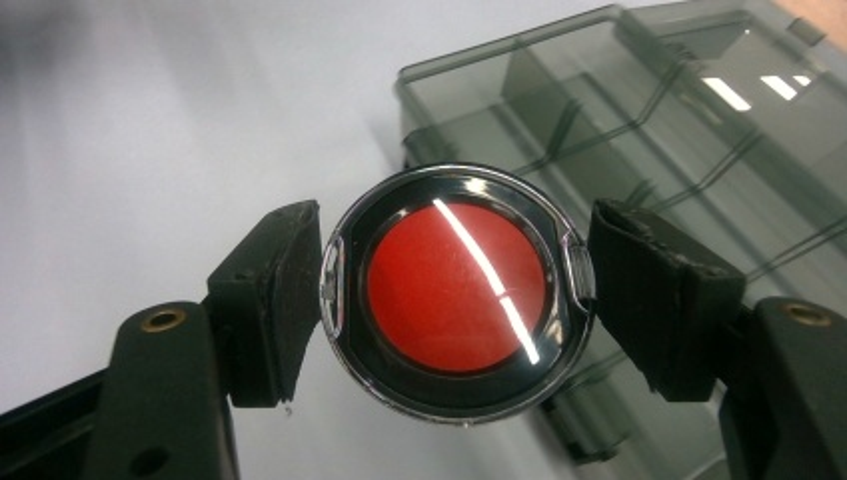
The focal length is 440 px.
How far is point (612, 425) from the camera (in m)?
0.133
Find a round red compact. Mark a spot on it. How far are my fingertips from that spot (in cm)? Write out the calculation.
Where the fingertips would meet: at (457, 265), depth ≈ 11.2 cm
Round red compact: at (456, 285), depth ≈ 8.6 cm
Ahead = object depth − fingertip depth = 8.6 − 11.2 = -2.6 cm
Right of the fingertips ≈ -0.2 cm
Down from the fingertips ≈ 0.2 cm
Total distance = √(ahead² + right² + down²) = √((-2.6)² + (-0.2)² + 0.2²) = 2.6 cm
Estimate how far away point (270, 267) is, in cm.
7.4
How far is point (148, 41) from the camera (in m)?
0.257
